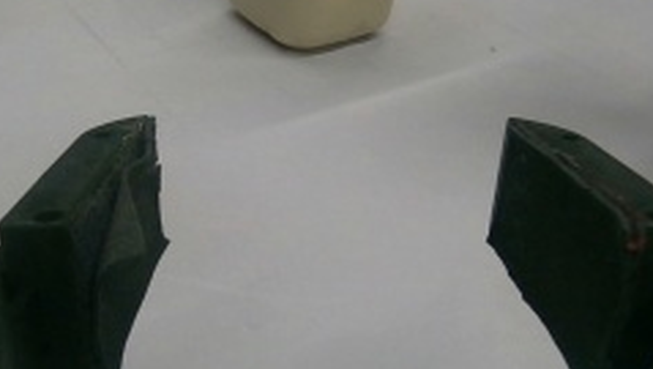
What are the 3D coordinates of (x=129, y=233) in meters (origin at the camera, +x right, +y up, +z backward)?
(-0.031, -0.008, -0.093)

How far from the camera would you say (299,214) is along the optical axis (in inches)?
9.25

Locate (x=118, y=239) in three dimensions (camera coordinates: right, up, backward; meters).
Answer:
(-0.032, -0.008, -0.089)

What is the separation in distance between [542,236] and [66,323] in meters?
0.073

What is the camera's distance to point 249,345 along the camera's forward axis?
0.606 ft

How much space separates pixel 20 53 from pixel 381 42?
20.1 cm

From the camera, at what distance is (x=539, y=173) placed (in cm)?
9.8

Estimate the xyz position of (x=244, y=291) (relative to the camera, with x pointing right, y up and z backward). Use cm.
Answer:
(-2.8, -3.6, -20.1)

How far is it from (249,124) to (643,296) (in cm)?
21.7

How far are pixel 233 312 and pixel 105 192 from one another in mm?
117

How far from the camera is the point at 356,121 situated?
0.291 m

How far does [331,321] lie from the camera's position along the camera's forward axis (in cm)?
19.6

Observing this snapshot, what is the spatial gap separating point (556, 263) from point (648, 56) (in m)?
0.360

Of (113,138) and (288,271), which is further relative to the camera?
(288,271)

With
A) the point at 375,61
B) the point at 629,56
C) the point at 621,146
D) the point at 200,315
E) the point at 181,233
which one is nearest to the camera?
the point at 200,315

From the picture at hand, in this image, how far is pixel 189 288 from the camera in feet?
0.652

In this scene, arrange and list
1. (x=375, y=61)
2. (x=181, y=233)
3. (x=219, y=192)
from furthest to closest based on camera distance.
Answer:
(x=375, y=61) > (x=219, y=192) > (x=181, y=233)

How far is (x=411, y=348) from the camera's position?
19.2 centimetres

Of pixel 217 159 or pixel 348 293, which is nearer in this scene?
pixel 348 293

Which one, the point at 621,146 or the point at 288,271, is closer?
the point at 288,271

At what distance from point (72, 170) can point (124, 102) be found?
0.669 ft

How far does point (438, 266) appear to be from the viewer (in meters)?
0.223

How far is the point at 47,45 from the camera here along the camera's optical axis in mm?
309
